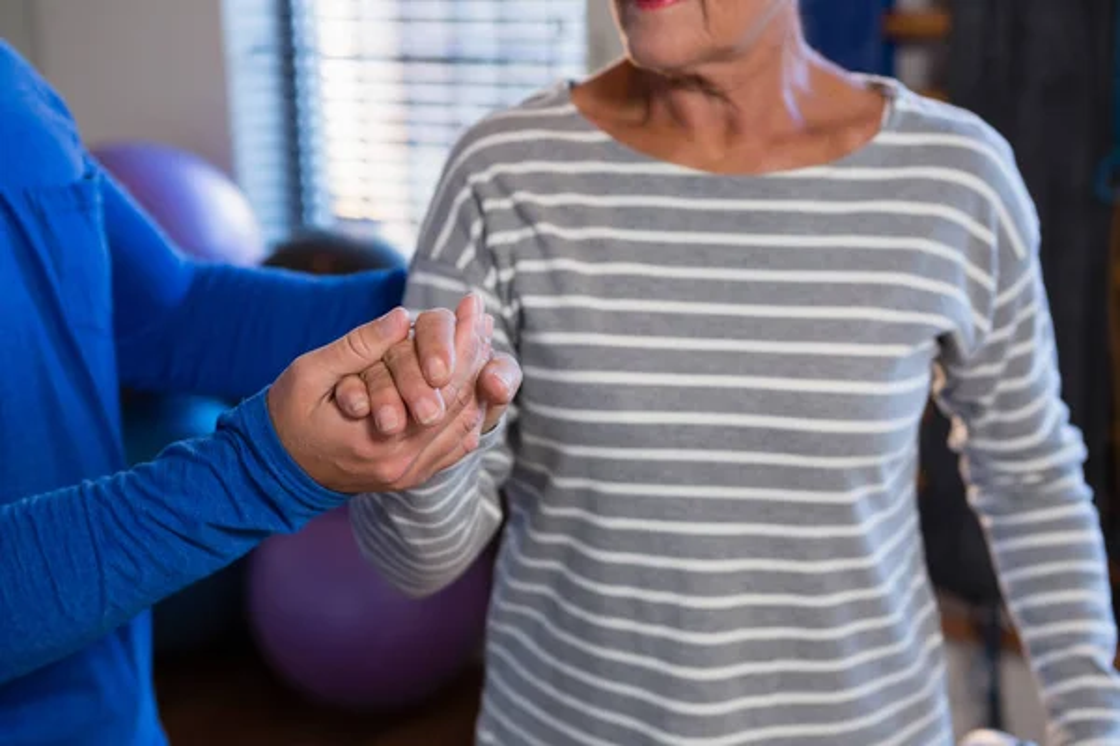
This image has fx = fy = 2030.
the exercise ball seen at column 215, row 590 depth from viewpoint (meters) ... 4.0
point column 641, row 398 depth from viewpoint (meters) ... 2.1
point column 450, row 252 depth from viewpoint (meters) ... 2.2
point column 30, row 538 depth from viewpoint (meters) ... 1.9
